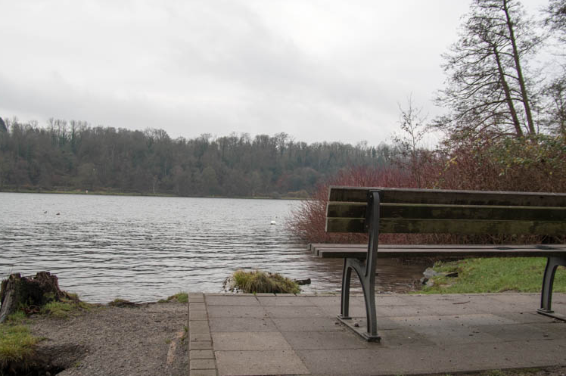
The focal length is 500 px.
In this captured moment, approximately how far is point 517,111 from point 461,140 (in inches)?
319

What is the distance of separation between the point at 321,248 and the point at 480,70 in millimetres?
18290

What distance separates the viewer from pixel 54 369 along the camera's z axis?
4.91 m

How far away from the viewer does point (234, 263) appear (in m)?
16.9

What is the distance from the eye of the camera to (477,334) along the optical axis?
13.9 feet

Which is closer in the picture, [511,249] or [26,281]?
[511,249]

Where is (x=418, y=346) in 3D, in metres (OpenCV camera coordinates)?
(1.03, 1.20, 3.80)

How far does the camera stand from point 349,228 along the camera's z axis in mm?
3951

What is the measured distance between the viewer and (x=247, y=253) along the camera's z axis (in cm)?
2020

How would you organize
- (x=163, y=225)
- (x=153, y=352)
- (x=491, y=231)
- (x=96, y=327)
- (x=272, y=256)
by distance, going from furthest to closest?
(x=163, y=225)
(x=272, y=256)
(x=96, y=327)
(x=153, y=352)
(x=491, y=231)

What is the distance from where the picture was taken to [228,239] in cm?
2631

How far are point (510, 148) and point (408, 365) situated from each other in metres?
9.48

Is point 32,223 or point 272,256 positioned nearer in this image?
point 272,256

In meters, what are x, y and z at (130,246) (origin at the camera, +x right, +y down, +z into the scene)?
(-6.37, 2.44, 21.16)

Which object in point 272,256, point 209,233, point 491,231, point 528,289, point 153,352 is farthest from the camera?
point 209,233

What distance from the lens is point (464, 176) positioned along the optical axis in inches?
538

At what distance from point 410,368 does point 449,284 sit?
24.2 feet

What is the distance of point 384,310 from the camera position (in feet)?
16.8

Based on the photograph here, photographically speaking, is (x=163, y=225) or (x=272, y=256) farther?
(x=163, y=225)

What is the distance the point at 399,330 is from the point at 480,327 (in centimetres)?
79

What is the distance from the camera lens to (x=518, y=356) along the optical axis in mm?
3588

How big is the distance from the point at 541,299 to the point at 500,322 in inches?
34.2

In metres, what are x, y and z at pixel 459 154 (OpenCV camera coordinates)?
(4.71, -0.88, 13.41)
